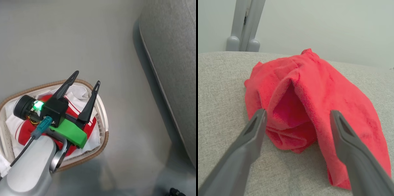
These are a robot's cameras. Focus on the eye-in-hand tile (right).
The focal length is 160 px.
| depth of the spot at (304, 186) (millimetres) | 157 |
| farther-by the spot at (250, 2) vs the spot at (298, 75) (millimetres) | 355 |
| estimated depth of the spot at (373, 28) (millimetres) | 753 |
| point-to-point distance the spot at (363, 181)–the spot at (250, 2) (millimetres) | 547 |
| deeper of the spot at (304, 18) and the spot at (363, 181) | spot at (304, 18) |
